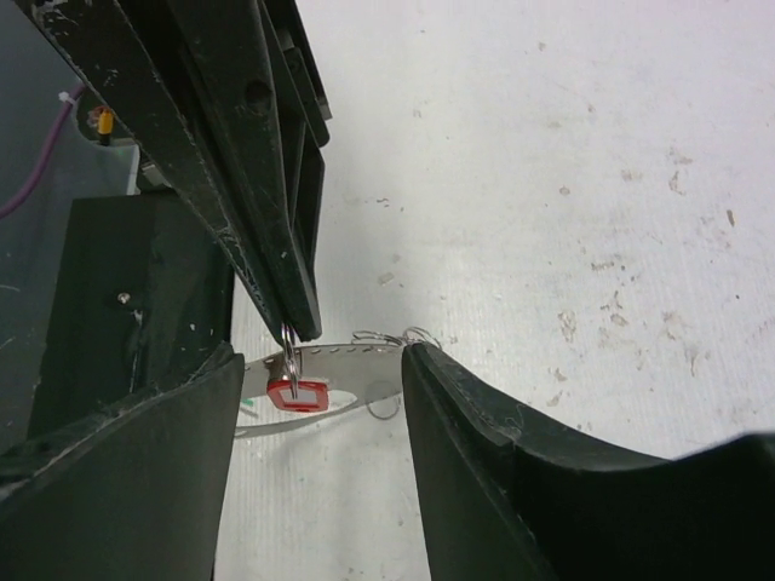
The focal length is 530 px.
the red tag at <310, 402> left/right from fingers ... 0.5 centimeters to the left
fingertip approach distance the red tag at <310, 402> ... 1.4 centimeters
